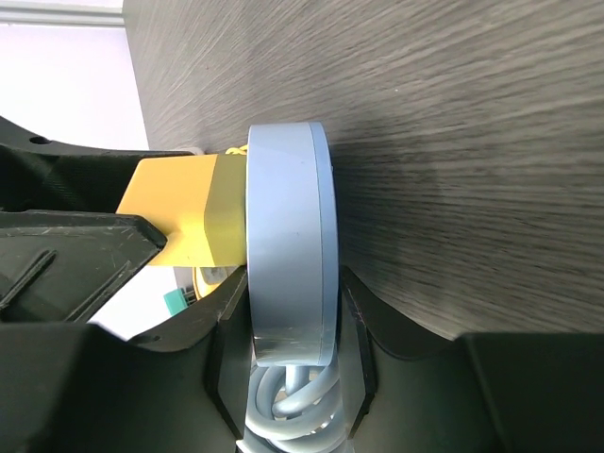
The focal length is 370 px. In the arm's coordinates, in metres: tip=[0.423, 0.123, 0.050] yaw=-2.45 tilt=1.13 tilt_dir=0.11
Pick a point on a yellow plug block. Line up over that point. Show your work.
Yellow plug block: pixel (192, 195)
Where the gripper would land: (369, 252)
Offset right in the picture ≈ -0.008 m
Offset up in the picture ≈ 0.034 m
Picture right, in the arm's axes = (cos(yaw), sin(yaw)) = (cos(-2.45), sin(-2.45)) = (-0.770, -0.638)
Picture up, in the arm's axes = (-sin(yaw), cos(yaw)) = (0.638, -0.770)
Move = offset right × picture right + offset up × picture up = -0.008 × (-0.770, -0.638) + 0.034 × (0.638, -0.770) = (0.028, -0.021) m
Goal = tip + move = (0.423, 0.123) + (0.028, -0.021) = (0.451, 0.102) m
Distance to move = √(0.028² + (-0.021)²) = 0.035 m
Lined up already (within 0.02 m)? 0.035 ≥ 0.02, so no
